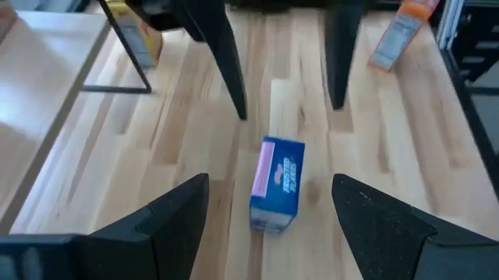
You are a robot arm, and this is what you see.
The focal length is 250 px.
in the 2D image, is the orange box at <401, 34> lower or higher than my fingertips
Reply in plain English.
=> In the 2D image, the orange box at <401, 34> appears higher than the fingertips.
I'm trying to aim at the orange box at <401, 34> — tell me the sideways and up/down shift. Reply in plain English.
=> Correction is 22.1 cm right and 8.0 cm up.
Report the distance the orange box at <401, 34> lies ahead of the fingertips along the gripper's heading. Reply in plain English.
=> 32.6 cm ahead.
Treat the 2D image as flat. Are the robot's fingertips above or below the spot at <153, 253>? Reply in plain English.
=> The robot's fingertips appear above the spot at <153, 253> in the 2D image.
